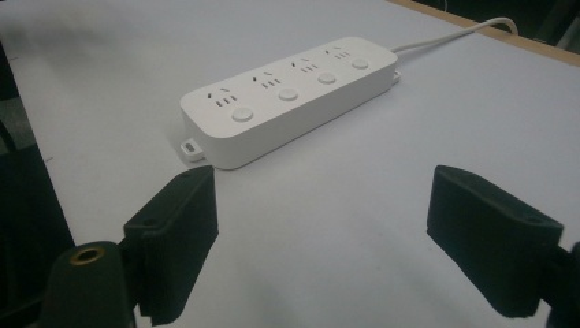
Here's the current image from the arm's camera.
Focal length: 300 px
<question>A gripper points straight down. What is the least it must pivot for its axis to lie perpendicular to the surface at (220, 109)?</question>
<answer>1°.</answer>
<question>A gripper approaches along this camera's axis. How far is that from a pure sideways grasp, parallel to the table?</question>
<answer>46°.</answer>
